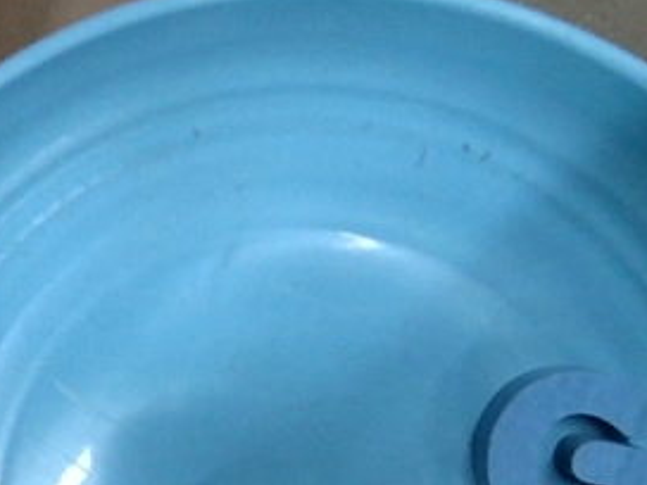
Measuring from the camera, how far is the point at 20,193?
0.165 metres

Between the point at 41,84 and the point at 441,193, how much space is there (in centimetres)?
7.3

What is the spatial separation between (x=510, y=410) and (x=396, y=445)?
23mm

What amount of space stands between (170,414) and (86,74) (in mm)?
65

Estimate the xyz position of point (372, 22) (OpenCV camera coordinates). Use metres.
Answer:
(0.007, -0.035, 0.155)

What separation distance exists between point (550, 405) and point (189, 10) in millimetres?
92

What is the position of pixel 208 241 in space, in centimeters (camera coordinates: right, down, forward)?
(-2.2, 0.0, 17.3)

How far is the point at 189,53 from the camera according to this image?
0.158m

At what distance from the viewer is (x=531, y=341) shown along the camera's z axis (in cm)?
17.4

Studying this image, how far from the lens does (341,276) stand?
6.86 inches

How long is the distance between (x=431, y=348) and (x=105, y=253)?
6.4cm

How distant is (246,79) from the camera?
0.165 metres

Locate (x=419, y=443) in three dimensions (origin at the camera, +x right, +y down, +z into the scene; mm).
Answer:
(18, 38, 175)

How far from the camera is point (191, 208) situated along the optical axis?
172 mm

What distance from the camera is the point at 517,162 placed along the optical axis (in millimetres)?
169

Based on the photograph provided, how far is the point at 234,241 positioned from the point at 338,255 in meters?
0.020

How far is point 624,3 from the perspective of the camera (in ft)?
0.586

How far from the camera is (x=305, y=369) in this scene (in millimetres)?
175
